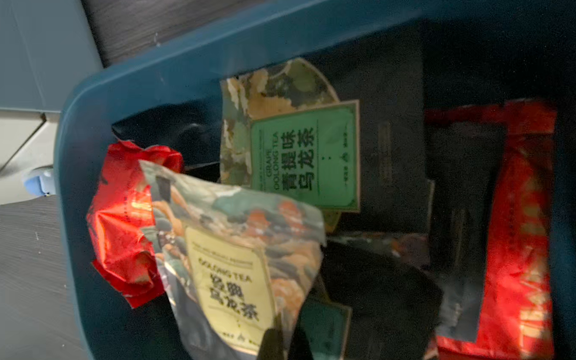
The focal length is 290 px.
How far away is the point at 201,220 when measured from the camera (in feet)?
0.329

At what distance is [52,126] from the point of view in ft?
0.610

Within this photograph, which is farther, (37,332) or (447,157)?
(37,332)

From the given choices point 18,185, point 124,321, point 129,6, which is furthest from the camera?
point 18,185

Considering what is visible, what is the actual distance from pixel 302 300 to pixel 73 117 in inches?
5.74

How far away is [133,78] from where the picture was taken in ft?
0.415

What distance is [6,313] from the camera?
414 millimetres

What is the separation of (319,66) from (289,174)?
3.8 cm

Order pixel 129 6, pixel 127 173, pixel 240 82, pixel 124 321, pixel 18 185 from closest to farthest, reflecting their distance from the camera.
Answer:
pixel 240 82
pixel 127 173
pixel 124 321
pixel 129 6
pixel 18 185

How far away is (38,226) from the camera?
1.086 ft

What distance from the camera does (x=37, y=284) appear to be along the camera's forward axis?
0.350 metres

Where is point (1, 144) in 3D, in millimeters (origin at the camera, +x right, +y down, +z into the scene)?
(-175, -20, 178)

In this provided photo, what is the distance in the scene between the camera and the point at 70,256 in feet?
0.536

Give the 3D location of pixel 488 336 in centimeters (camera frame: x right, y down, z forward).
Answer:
(7.7, 5.6, 10.9)

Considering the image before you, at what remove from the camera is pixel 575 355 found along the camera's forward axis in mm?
99

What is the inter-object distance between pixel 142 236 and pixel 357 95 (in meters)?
0.122

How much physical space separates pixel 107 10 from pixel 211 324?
240mm

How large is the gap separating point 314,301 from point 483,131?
0.268 ft

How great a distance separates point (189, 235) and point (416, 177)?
81 mm

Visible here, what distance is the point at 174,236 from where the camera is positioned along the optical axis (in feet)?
0.371

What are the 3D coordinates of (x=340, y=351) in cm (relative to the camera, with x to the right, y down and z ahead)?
(1.7, 5.1, 9.1)

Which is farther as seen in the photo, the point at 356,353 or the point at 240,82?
the point at 240,82
